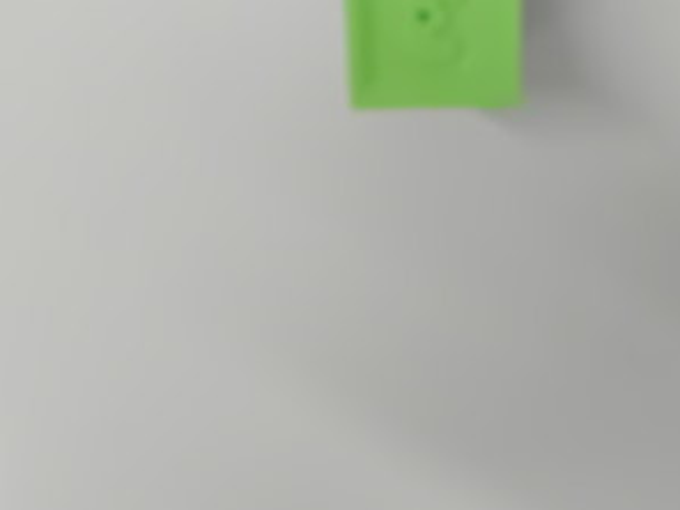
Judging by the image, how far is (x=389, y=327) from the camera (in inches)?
19.87

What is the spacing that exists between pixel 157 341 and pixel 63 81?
4.64 inches

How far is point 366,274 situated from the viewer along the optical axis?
49.7 cm

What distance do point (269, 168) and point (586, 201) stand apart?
0.13 metres

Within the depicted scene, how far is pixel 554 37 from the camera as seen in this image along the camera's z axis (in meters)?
0.45

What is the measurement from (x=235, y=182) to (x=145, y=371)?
0.314ft

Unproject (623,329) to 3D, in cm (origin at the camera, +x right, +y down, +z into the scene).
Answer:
(12.2, 3.2, 49.5)

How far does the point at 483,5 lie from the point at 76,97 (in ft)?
0.64

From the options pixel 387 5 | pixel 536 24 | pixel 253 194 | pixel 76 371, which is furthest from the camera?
pixel 76 371

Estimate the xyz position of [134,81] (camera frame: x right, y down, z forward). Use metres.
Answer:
(-0.083, -0.070, 0.476)

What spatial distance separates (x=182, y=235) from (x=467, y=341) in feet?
0.42

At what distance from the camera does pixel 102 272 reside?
1.664 feet

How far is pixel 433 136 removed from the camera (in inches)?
18.62

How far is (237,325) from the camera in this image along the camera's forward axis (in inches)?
20.09

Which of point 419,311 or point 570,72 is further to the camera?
point 419,311

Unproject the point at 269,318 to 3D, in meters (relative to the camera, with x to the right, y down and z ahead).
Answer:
(-0.030, 0.027, 0.508)

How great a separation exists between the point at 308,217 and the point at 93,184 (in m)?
0.09

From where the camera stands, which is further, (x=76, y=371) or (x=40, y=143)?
(x=76, y=371)

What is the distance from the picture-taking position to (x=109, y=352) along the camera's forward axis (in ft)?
1.71

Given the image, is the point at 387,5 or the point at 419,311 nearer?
the point at 387,5

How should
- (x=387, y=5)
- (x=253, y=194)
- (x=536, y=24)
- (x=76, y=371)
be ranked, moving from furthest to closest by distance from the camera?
1. (x=76, y=371)
2. (x=253, y=194)
3. (x=536, y=24)
4. (x=387, y=5)

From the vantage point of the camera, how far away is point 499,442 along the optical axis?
0.52m

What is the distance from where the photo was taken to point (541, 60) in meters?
0.46
